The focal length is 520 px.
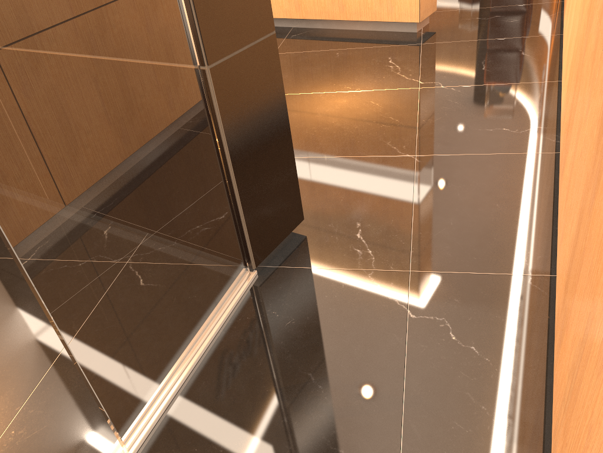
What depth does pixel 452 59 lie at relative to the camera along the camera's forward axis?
13.6 ft

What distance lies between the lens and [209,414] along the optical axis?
1738 mm

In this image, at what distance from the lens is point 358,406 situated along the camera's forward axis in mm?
1693

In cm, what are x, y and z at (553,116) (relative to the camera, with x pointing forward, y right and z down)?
(314, 152, -66)

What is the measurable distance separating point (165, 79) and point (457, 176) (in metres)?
1.69

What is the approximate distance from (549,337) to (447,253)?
1.83 ft

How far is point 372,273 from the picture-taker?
7.23 ft

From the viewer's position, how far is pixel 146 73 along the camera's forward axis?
1.51m

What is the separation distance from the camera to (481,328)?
1888mm

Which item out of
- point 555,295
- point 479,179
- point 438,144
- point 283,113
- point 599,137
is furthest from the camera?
point 438,144

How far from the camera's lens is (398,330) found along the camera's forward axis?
1932 mm

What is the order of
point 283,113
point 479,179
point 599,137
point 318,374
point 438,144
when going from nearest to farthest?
point 599,137
point 318,374
point 283,113
point 479,179
point 438,144

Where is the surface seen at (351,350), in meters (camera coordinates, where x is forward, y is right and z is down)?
(1.88, 0.18, 0.45)

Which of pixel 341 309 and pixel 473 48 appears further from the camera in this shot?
pixel 473 48

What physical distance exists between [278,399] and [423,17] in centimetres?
403

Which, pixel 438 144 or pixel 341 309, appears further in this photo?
pixel 438 144

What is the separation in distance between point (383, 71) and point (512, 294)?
8.50ft

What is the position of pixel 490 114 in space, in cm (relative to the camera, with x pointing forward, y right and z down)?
(326, 118, -70)

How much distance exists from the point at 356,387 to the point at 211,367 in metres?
0.54

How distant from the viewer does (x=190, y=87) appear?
5.61ft

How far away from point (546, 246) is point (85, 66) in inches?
73.8

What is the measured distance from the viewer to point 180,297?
1.80 m

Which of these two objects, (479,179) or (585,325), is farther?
(479,179)
